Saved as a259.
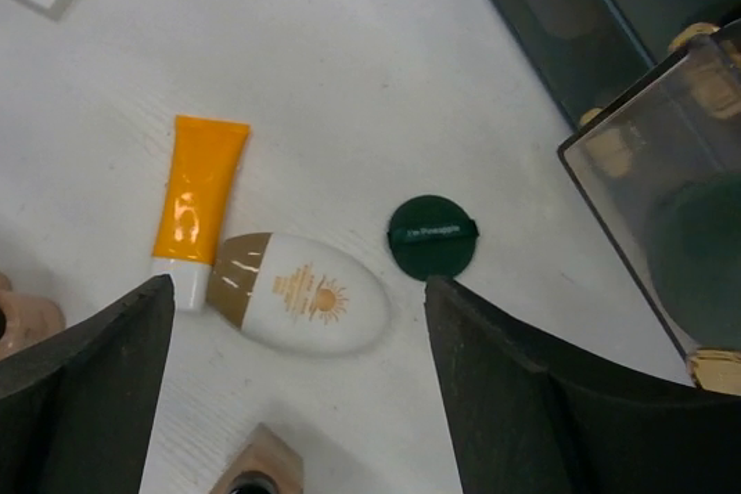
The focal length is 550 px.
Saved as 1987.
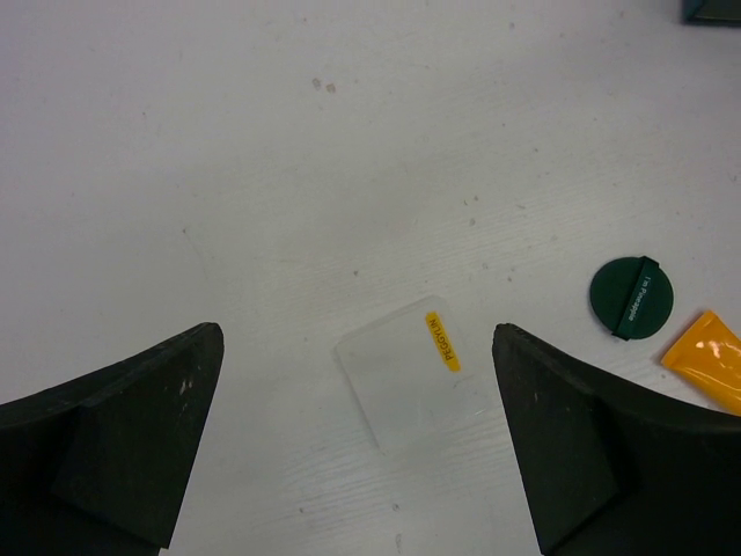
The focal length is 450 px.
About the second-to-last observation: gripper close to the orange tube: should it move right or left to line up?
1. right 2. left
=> 2
